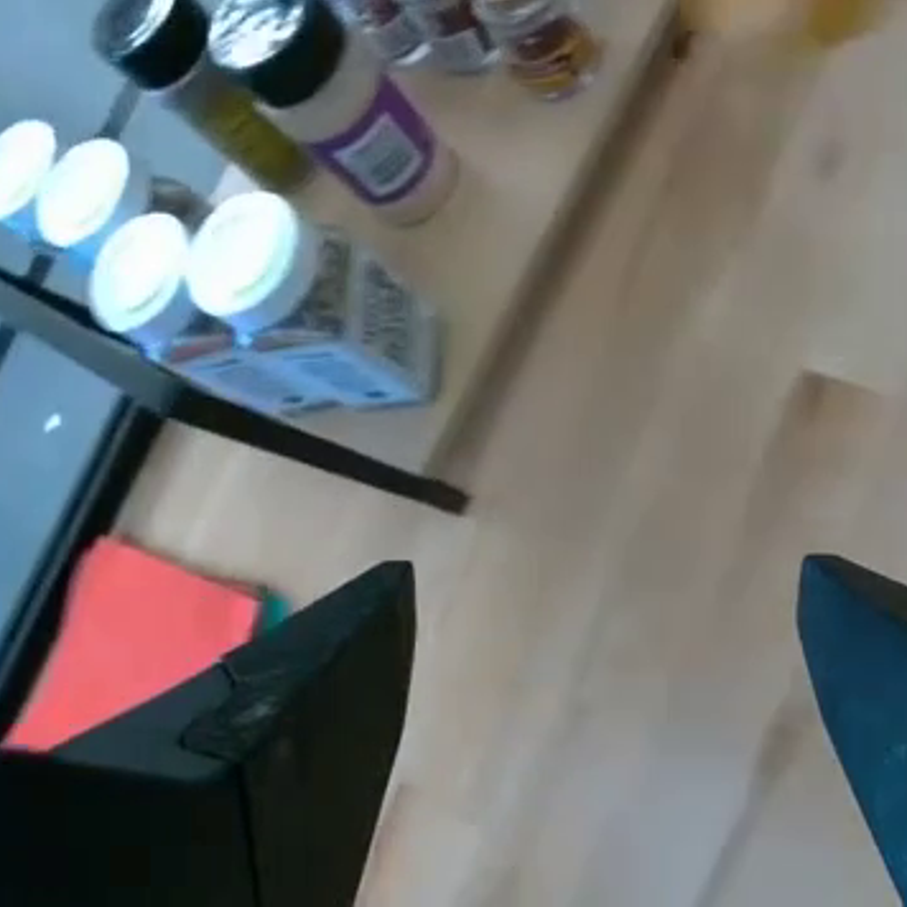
If you guide a person facing the camera toward the black cap at [299, 44] by clock directions, with 12 straight ahead, is it closer to 3 o'clock or 9 o'clock?
3 o'clock
If the spice jar at [549, 42]'s image x-coordinate (increasing rightward) were mistakenly reported using the black cap at [299, 44]'s, would the value be too large or too small?
too small
